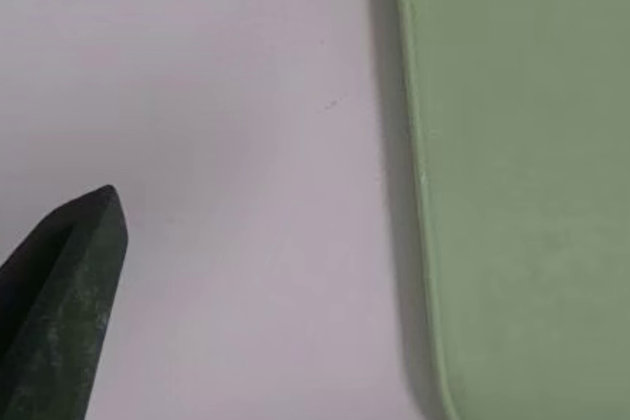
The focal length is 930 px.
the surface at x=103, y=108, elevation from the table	0.000 metres
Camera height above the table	0.278 metres
